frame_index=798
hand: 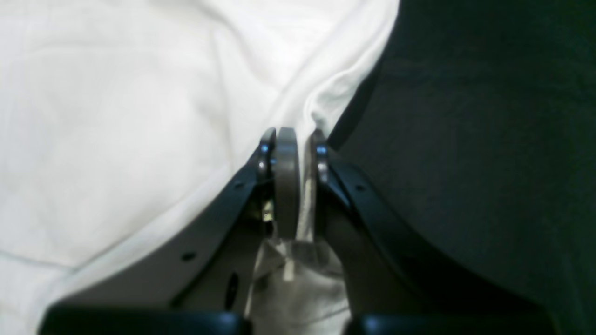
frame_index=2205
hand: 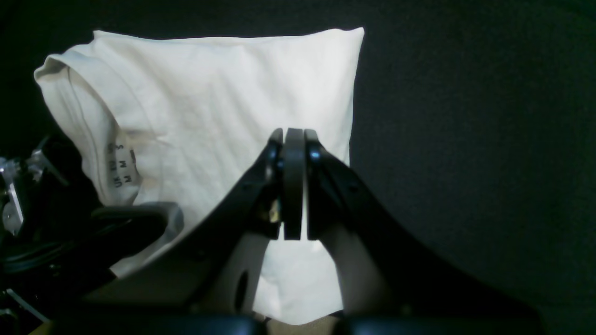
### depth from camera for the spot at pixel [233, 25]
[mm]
Approx. 203 millimeters

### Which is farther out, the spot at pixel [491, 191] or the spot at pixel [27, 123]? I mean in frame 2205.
The spot at pixel [27, 123]

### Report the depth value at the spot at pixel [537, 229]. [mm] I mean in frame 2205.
Approx. 194 millimeters

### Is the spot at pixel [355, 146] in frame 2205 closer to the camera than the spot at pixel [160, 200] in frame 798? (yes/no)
No

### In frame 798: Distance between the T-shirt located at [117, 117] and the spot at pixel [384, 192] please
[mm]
Approx. 195 millimeters

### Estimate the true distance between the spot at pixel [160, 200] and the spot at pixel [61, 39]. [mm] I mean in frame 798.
Approx. 152 millimeters

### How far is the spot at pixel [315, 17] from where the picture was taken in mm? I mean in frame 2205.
Approx. 193 millimeters

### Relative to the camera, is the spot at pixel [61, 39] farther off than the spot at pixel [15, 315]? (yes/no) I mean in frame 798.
Yes

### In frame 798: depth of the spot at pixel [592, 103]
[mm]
Approx. 168 millimeters

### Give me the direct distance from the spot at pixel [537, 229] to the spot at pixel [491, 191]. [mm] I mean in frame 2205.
Approx. 46 millimeters

